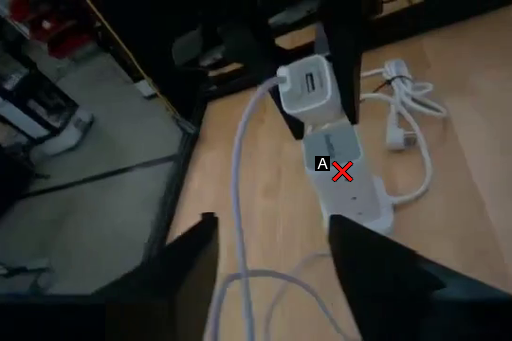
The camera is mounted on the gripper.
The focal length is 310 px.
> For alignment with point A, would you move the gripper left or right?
Right.
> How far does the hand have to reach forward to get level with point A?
19.9 cm.
